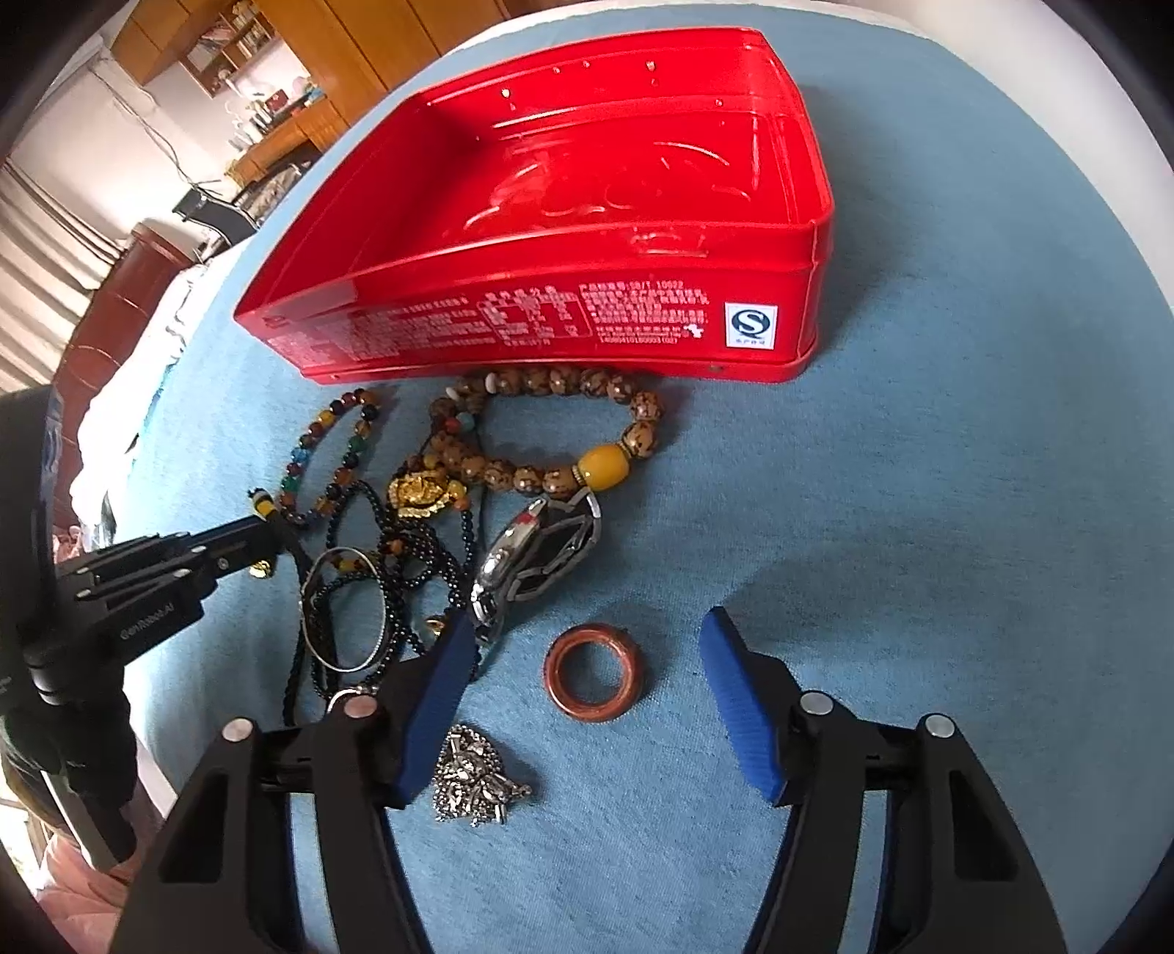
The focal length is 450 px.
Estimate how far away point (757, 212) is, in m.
0.167
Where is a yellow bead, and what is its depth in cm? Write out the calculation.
Position in the image: (605, 465)
Endpoints: (581, 476), (627, 456)
Size in the image = sqrt((627 - 581)^2 + (476 - 456)^2) = 50 px
Actual size ≈ 1.5 cm
Distance = focal length * actual size / size in the image = 450 * 1.5 / 50 = 13.5 cm
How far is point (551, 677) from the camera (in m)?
0.123
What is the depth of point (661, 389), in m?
0.151
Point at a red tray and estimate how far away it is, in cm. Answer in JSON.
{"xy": [613, 200], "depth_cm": 19.4}
